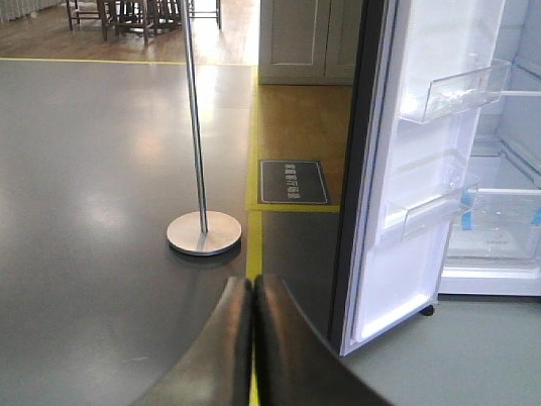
distance from camera to the spot at pixel [526, 397]?

Maybe 1.26 meters.

How far back from the lens is the spot at pixel [509, 402]?

1.24 meters or so.

nearer the camera? the spot at pixel [81, 176] or the spot at pixel [401, 184]

The spot at pixel [401, 184] sits closer.

